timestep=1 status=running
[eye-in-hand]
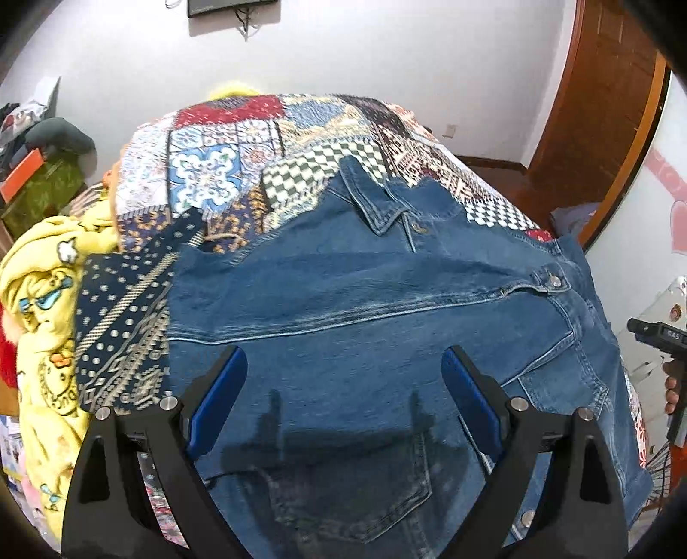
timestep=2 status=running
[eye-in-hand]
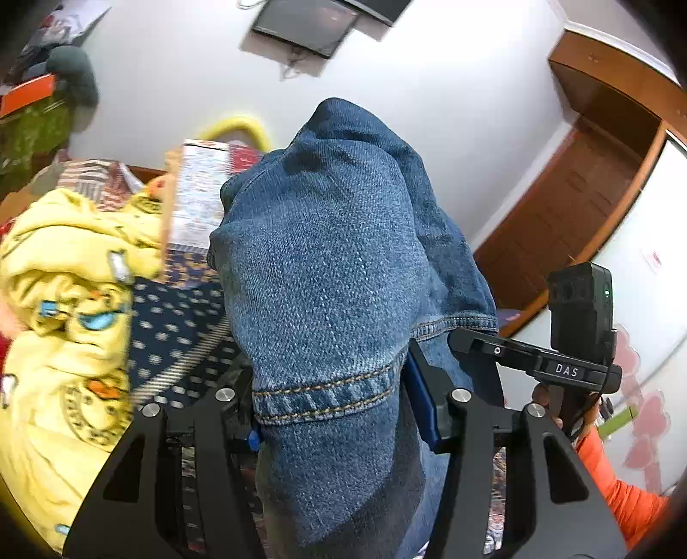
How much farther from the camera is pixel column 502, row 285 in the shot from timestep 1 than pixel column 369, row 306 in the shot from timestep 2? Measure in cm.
16.6 cm

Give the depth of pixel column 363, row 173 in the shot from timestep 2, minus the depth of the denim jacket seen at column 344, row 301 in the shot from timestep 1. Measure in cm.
-11.0 cm

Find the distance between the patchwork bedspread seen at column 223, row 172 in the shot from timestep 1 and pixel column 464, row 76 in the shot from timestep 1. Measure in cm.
151.7 cm

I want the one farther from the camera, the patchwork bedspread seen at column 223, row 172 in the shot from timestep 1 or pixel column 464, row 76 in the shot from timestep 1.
pixel column 464, row 76 in the shot from timestep 1

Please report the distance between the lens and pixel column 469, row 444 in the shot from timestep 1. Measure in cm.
15.3 cm

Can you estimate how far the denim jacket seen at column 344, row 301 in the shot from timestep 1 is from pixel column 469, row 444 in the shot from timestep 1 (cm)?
15.8 cm

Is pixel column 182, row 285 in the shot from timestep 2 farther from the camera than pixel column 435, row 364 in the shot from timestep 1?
yes

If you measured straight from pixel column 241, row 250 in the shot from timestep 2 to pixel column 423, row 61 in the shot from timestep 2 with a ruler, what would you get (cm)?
150.8 cm

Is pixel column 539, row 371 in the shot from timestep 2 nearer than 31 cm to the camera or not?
yes

